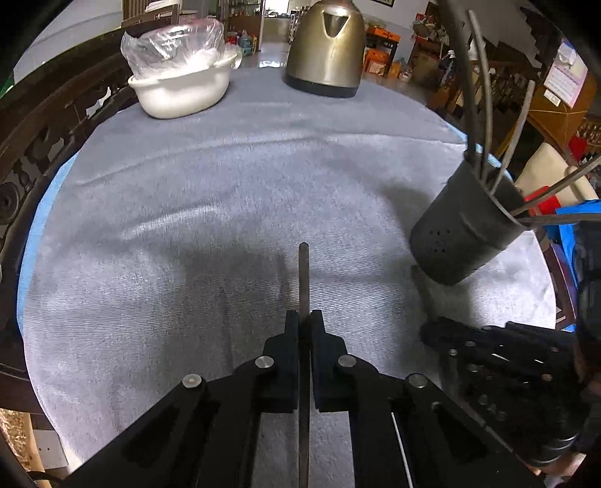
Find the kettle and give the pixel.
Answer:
(326,45)

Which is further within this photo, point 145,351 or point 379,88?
point 379,88

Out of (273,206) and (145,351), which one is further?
(273,206)

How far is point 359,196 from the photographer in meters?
0.21

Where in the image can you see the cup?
[465, 228]

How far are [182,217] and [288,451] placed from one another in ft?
0.62

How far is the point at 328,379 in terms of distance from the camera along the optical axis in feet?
0.23

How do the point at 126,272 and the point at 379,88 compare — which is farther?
the point at 379,88

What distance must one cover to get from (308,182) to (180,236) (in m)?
0.12

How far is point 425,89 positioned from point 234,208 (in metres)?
4.79

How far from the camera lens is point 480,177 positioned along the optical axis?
104 millimetres

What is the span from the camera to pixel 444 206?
14.0 centimetres

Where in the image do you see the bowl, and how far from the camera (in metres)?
[180,89], 0.238 metres

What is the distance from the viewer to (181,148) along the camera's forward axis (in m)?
0.22

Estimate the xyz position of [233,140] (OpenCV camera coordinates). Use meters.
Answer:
(-0.076, -0.135, 0.232)

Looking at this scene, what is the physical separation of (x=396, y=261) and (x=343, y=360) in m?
0.12

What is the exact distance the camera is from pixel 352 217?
0.19m

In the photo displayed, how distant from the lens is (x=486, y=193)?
10.3 centimetres

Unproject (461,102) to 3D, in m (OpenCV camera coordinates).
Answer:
(2.040, -1.949, 1.840)

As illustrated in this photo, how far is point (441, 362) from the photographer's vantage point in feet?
0.46
